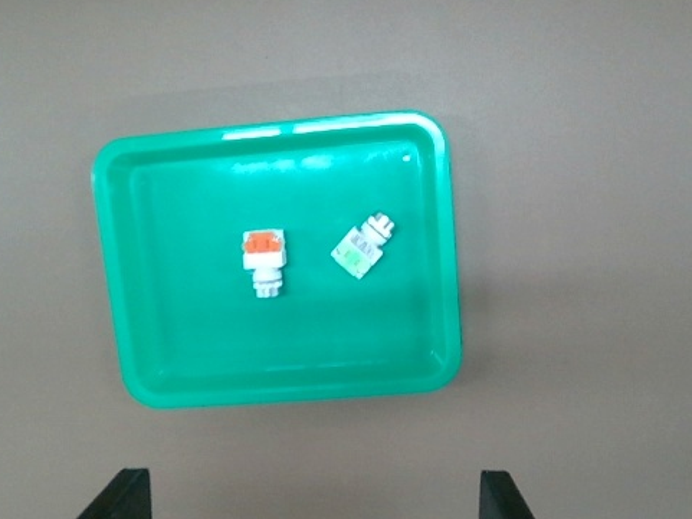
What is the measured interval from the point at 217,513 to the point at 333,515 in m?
0.124

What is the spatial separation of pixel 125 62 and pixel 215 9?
10.0cm

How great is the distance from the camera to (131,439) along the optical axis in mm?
587

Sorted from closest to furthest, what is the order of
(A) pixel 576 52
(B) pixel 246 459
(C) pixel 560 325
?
(A) pixel 576 52 < (C) pixel 560 325 < (B) pixel 246 459

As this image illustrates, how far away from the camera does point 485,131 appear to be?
0.525 metres

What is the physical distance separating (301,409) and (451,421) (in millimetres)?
154

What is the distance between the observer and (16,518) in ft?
1.993

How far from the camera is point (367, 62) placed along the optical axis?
0.524 metres

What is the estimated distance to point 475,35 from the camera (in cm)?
51.4

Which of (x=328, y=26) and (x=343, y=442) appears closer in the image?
(x=328, y=26)

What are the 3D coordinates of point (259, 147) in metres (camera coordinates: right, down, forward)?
(-0.081, -0.106, 0.531)

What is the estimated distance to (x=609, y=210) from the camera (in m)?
0.527

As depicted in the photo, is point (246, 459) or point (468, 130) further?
point (246, 459)

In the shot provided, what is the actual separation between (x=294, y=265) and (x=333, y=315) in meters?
0.063

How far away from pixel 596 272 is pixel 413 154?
0.210 m

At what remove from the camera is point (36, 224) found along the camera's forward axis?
1.849ft

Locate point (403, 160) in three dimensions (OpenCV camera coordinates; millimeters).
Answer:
(55, -94, 534)

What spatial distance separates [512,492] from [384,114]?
1.362 feet

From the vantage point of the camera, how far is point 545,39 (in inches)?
20.12

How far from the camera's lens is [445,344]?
52.3cm

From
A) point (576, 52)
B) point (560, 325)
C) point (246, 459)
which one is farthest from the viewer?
point (246, 459)

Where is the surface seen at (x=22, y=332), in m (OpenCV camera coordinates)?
(-0.337, 0.077, 0.579)

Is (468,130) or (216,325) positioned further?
(216,325)
